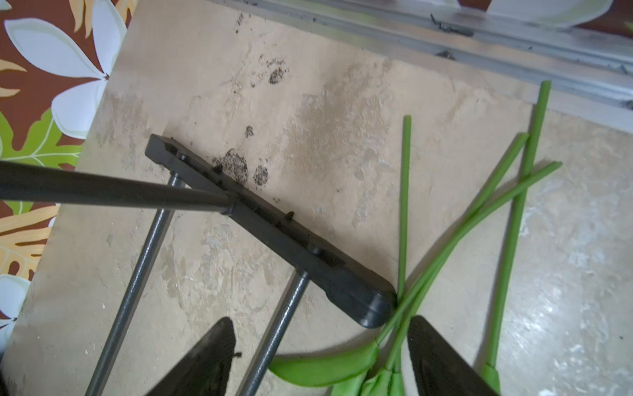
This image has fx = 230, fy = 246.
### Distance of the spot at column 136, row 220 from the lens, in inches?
12.4 inches

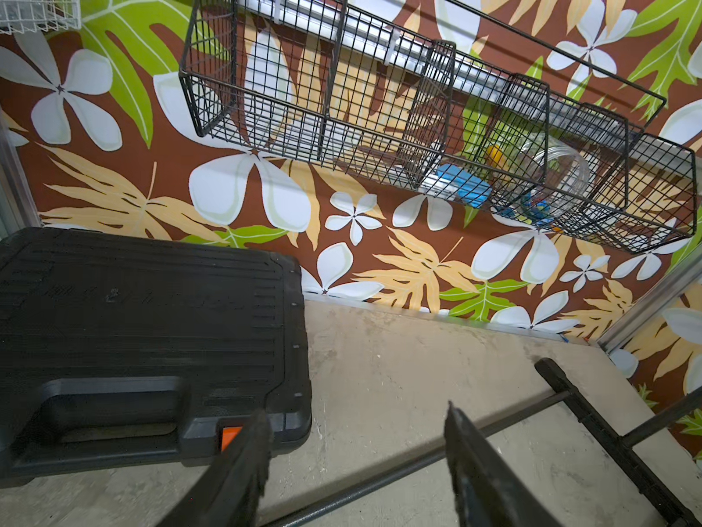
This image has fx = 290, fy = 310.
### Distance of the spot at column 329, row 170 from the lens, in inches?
17.6 inches

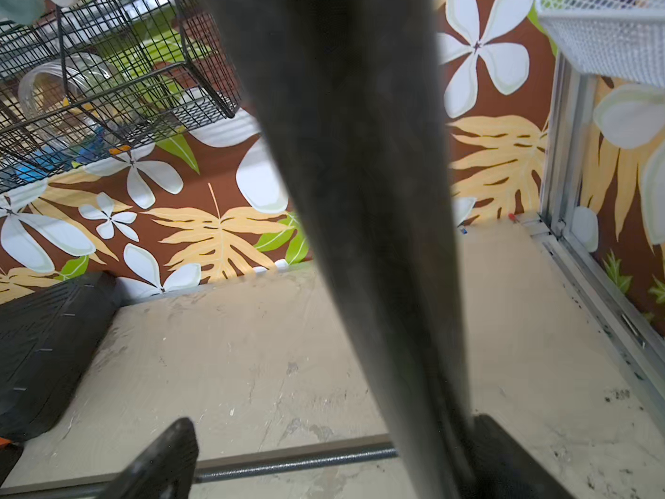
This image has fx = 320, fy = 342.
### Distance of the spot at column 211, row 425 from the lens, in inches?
15.0 inches

